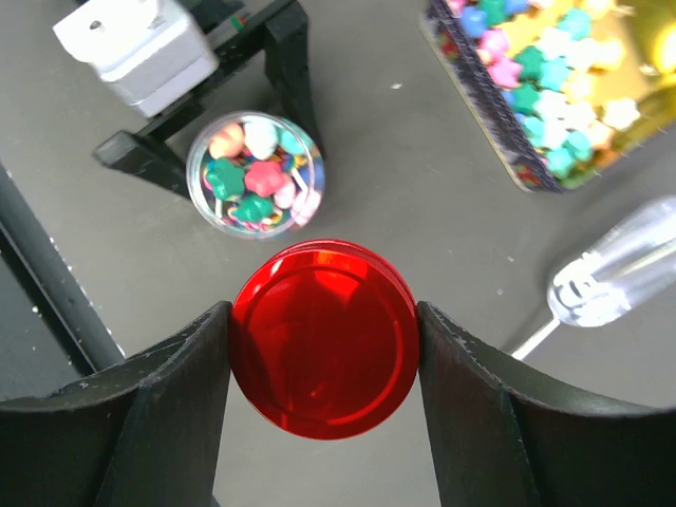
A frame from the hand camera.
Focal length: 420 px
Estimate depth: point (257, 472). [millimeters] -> 365 mm.
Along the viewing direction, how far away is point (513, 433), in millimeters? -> 68 mm.
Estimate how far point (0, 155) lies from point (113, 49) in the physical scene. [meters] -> 0.239 m.
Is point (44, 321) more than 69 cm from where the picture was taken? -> No.
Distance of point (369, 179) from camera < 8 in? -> No.
